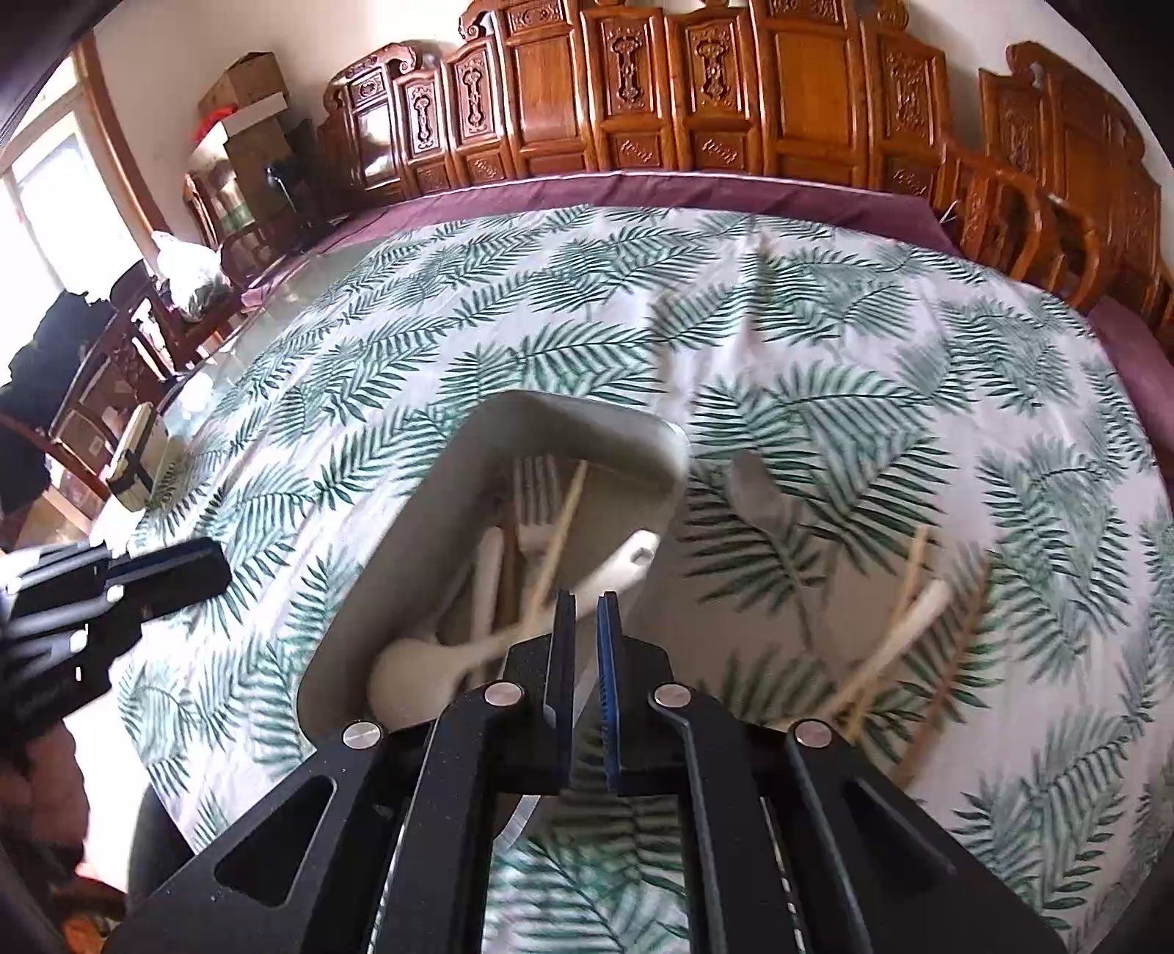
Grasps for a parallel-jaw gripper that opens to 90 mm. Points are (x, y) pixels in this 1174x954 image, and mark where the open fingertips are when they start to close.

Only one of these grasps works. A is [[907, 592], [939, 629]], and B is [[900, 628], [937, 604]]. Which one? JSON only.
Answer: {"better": "A", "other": "too_narrow"}

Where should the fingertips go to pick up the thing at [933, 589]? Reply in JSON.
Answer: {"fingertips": [[890, 600], [930, 650]]}

